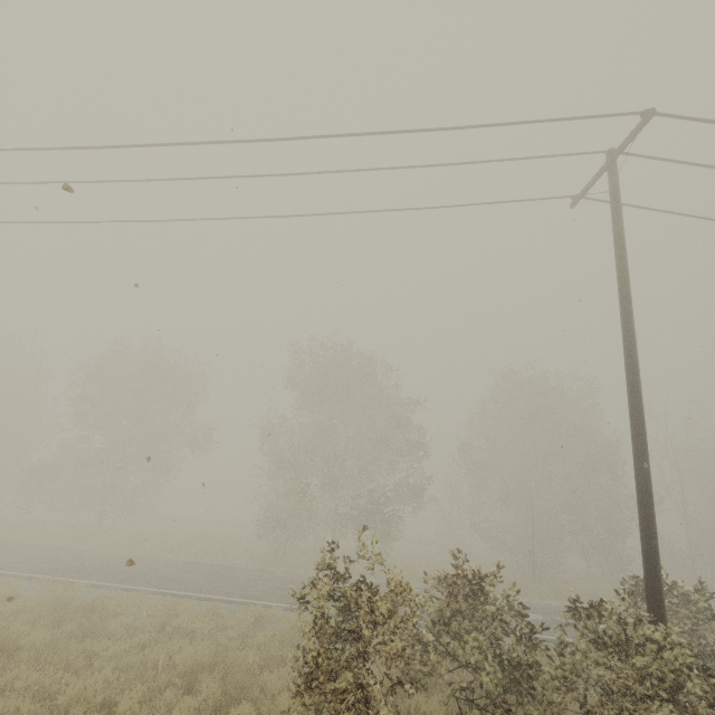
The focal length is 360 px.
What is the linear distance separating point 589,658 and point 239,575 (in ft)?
49.4

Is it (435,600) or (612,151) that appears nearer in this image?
(435,600)

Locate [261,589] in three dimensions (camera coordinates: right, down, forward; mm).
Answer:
(-3885, 9428, 14539)

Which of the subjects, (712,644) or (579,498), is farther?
(579,498)

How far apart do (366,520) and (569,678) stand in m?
18.9

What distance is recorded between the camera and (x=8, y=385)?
3312 centimetres

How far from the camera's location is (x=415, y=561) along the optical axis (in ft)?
95.0

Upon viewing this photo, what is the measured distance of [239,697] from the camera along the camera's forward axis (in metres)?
6.52

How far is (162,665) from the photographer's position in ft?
26.1

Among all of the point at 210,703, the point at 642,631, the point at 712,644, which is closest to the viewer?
the point at 642,631

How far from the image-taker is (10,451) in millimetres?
34469

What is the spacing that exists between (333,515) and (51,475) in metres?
21.6

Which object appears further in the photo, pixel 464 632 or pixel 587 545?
pixel 587 545

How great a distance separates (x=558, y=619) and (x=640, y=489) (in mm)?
11077

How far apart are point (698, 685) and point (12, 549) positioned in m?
25.5

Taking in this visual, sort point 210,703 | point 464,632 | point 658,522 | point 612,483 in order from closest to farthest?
point 210,703, point 464,632, point 612,483, point 658,522

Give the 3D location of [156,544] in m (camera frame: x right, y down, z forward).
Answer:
(-13.54, 12.64, 24.14)

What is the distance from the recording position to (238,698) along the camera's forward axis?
6508 millimetres

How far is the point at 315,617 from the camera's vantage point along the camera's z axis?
15.0 ft

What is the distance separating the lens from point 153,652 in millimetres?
8102

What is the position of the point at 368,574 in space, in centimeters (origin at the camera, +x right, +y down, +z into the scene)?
(66, 1342, 2208)

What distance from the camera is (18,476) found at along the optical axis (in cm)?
2884

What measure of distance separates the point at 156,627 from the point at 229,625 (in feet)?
6.14
